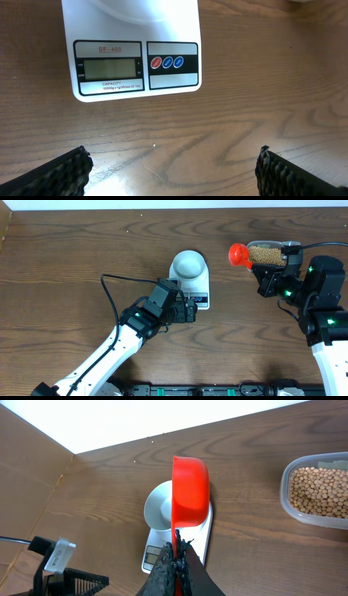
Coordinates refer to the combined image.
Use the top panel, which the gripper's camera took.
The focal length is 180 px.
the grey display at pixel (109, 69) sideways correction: Left 6.9 cm
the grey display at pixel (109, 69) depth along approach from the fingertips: 11.0 cm
